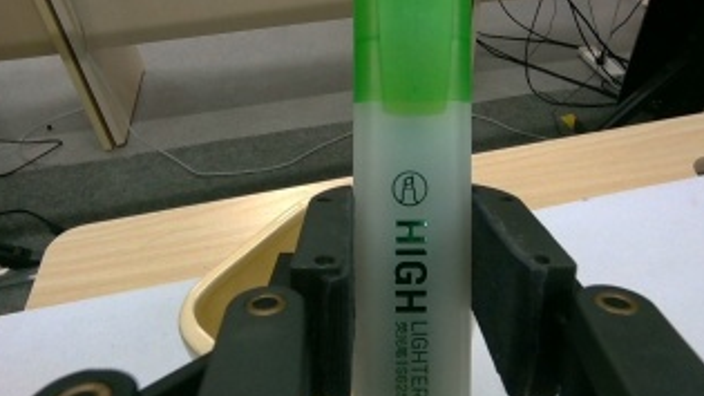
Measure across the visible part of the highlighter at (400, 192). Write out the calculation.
Actual size ≈ 2.2 cm
Edge pixels: (354, 192), (470, 192)
Apparent size = 470 - 354 = 116 px
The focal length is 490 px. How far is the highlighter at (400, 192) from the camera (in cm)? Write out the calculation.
Distance from the camera = focal length * actual size / apparent size = 490 * 2.2 / 116 = 9.3 cm
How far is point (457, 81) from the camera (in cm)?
8.8
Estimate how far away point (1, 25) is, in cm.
129.8
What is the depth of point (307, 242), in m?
0.08
